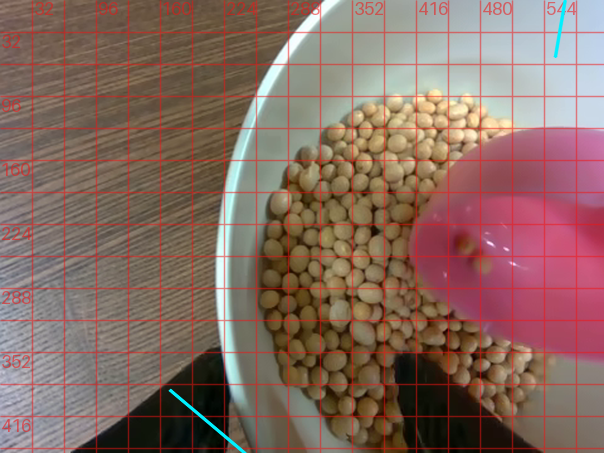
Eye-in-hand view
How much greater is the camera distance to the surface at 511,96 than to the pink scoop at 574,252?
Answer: Roughly 1.6 inches.
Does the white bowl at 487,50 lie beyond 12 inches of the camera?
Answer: Nope.
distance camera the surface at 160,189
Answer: It's about 6.9 inches away.
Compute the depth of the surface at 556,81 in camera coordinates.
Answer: Roughly 5.5 inches from the viewpoint.
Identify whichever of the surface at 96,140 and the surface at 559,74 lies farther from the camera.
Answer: The surface at 96,140, by depth.
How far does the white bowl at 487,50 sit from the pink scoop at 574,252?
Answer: Straight line: 2.9 inches.
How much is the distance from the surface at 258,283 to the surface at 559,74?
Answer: Roughly 4.9 inches.
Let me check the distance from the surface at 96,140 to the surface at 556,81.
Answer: It's about 7.0 inches.
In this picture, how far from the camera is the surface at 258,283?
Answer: Roughly 5.2 inches.
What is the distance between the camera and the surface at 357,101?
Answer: Its depth is about 5.6 inches.
